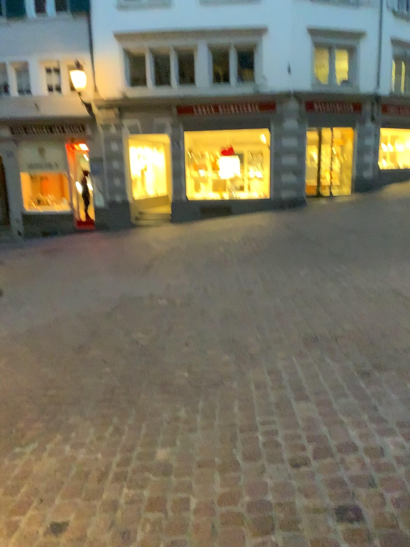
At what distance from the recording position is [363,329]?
3.47 m

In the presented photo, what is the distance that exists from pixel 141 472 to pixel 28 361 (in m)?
2.12

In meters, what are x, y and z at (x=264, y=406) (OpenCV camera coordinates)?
(0.34, 0.77, 2.53)

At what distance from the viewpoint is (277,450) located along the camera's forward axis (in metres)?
2.10

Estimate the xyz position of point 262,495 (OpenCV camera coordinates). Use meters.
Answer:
(0.24, 0.92, 1.83)

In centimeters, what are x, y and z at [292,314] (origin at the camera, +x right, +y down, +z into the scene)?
(80, 42, 407)

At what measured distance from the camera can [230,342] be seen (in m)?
3.62

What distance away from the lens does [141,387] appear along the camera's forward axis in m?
3.04

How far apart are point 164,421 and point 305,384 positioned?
0.86 metres

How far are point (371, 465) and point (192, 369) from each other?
1.52 metres

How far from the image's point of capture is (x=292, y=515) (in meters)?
1.71

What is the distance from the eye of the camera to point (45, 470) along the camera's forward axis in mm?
2248

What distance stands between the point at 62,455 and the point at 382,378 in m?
1.83

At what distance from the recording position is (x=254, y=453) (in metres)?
2.12

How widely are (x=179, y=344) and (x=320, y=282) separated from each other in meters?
1.99

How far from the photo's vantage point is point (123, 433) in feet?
8.13

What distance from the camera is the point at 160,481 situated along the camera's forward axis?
2033 millimetres
